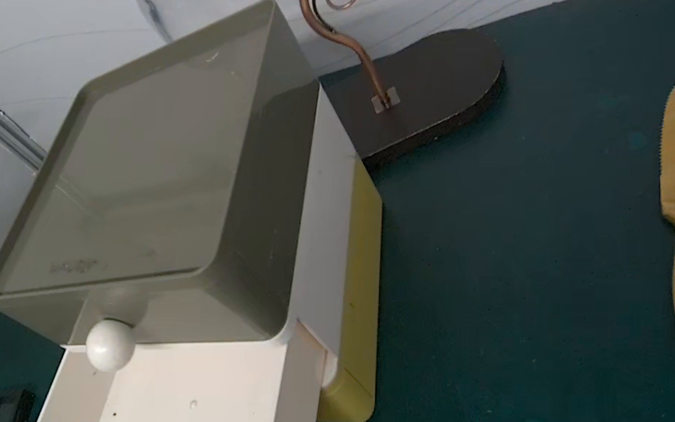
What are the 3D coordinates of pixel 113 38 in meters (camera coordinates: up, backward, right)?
(0.229, -0.634, -0.314)

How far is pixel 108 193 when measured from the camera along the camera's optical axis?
303 mm

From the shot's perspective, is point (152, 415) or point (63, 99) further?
point (63, 99)

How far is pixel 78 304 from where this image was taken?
10.33 inches

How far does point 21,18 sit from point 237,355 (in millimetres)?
589

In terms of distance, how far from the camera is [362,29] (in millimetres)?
603

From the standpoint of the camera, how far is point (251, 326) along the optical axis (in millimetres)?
254

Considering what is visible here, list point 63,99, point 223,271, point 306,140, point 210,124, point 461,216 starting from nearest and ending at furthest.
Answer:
point 223,271 < point 210,124 < point 306,140 < point 461,216 < point 63,99

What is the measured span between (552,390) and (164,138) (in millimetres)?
295

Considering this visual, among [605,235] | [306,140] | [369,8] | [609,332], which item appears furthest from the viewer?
[369,8]

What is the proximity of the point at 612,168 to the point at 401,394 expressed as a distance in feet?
0.744

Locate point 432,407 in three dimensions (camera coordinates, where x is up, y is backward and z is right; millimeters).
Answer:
(-130, -371, 61)

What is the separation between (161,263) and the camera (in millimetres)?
243

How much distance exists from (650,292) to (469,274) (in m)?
0.106

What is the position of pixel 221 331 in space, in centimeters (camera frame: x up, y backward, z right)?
(-6.3, -26.2, -6.5)

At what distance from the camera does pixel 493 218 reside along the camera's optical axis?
1.458 feet

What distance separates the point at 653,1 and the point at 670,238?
0.777ft

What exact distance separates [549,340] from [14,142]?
833 millimetres

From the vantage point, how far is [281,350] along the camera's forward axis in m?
0.278

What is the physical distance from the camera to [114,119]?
0.357m

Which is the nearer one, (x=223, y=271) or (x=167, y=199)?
(x=223, y=271)

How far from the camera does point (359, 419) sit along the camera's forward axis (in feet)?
1.192
